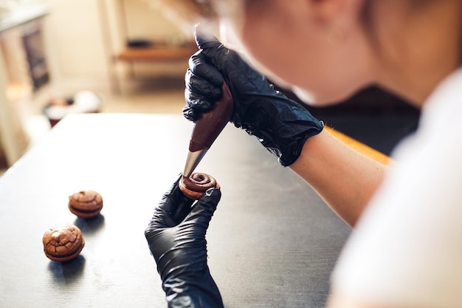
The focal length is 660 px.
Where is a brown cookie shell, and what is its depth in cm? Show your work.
Pixel: (197, 185)
Opposite edges: (179, 188), (215, 181)
Size in pixels = sqrt((215 - 179)^2 + (188 - 181)^2) = 37 px
True size ≈ 4.4 cm
Depth = focal length * true size / size in pixels = 660 * 4.4 / 37 = 78.5 cm
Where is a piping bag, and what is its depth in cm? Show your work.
Pixel: (208, 130)
Opposite edges: (183, 176), (229, 88)
Size in pixels = sqrt((229 - 183)^2 + (176 - 88)^2) = 99 px
True size ≈ 11.6 cm
Depth = focal length * true size / size in pixels = 660 * 11.6 / 99 = 77.3 cm
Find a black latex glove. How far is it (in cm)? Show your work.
Pixel: (248, 100)
Opposite edges: (190, 57), (304, 142)
Size in pixels = sqrt((304 - 190)^2 + (142 - 57)^2) = 142 px
True size ≈ 17.5 cm
Depth = focal length * true size / size in pixels = 660 * 17.5 / 142 = 81.3 cm
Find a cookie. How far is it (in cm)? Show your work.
Pixel: (63, 242)
Opposite edges: (43, 250), (83, 236)
Size in pixels = sqrt((83 - 43)^2 + (250 - 236)^2) = 42 px
True size ≈ 4.9 cm
Depth = focal length * true size / size in pixels = 660 * 4.9 / 42 = 77.0 cm
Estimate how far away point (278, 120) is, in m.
0.82
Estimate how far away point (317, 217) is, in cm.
88.6
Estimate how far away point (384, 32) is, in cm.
55.4
